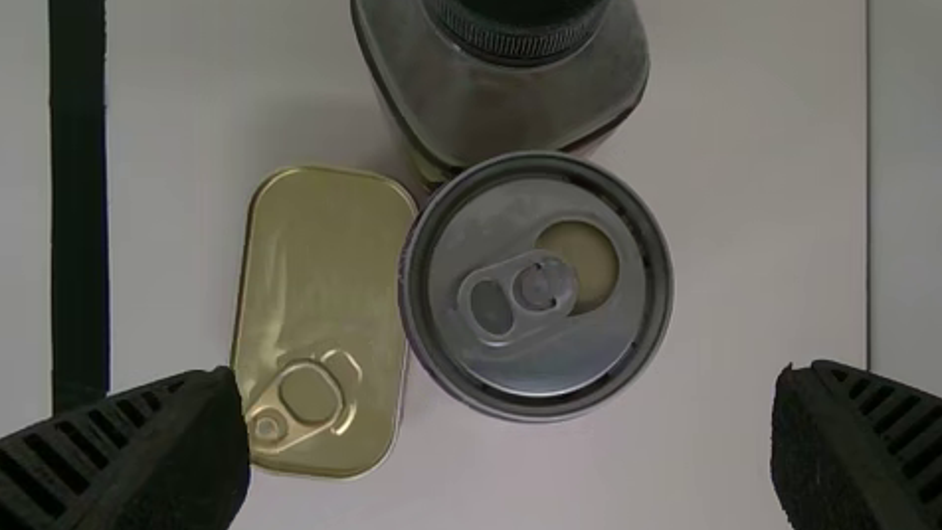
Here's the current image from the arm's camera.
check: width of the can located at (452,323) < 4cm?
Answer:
No
